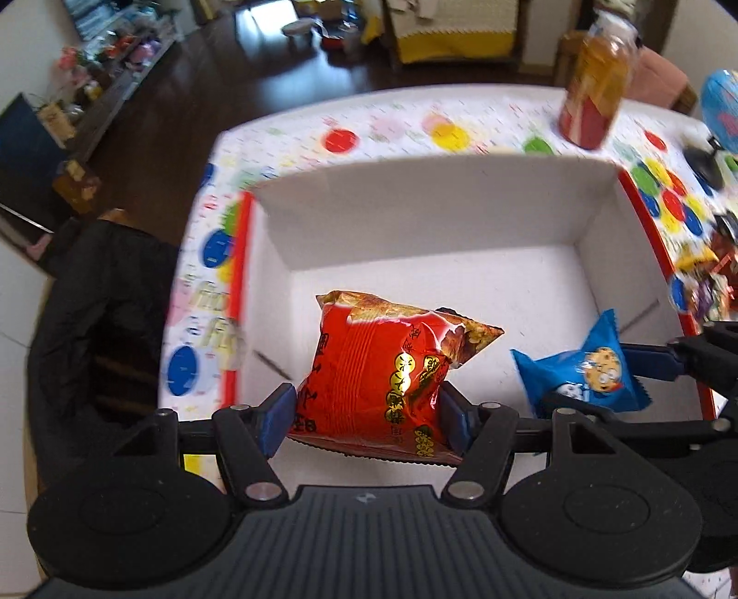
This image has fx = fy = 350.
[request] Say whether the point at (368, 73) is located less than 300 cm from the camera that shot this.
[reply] Yep
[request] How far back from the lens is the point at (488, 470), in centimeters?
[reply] 6.6 cm
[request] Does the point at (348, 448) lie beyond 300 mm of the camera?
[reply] Nope
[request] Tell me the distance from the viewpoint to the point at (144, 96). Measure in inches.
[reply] 79.8 in
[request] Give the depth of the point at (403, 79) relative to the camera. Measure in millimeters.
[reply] 1584 mm
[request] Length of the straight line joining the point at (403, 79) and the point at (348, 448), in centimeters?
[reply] 196.0 cm
